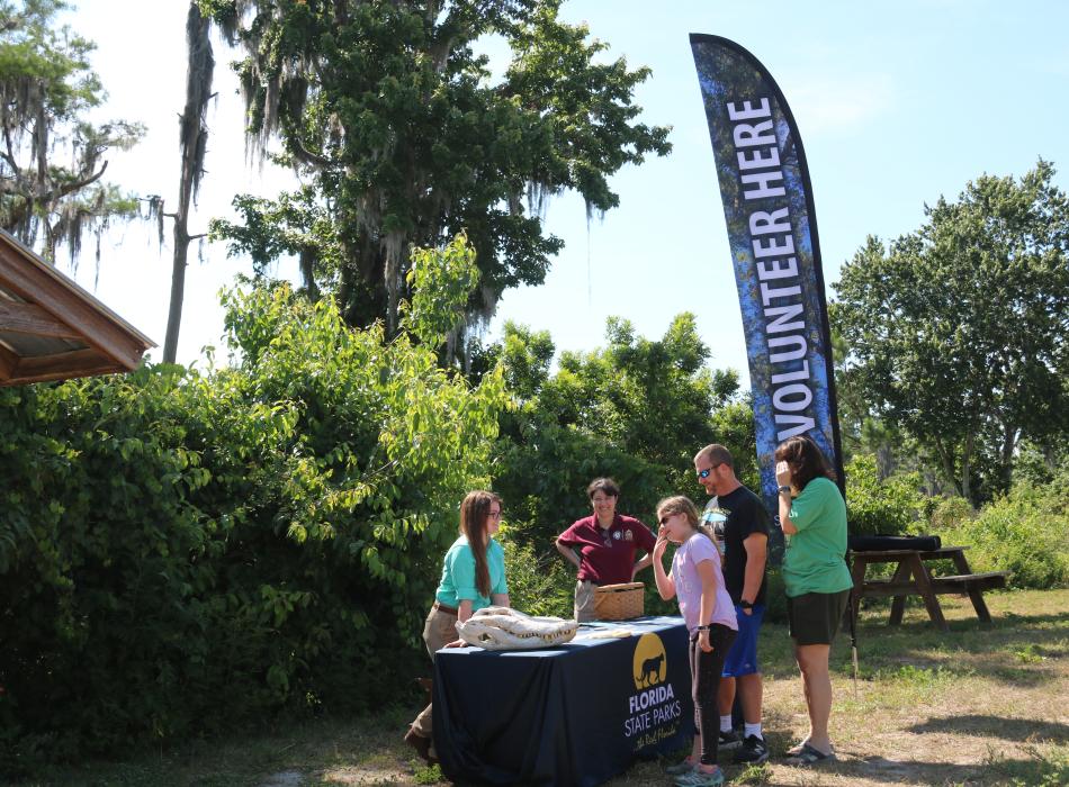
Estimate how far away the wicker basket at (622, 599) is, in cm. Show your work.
Edge pixels: (593, 601), (645, 601)
Real size ≈ 33.3 cm
Apparent size = 645 - 593 = 52 px
Focal length ≈ 1040 px
Distance from the camera = focal length * real size / apparent size = 1040 * 33.3 / 52 = 666.0 cm
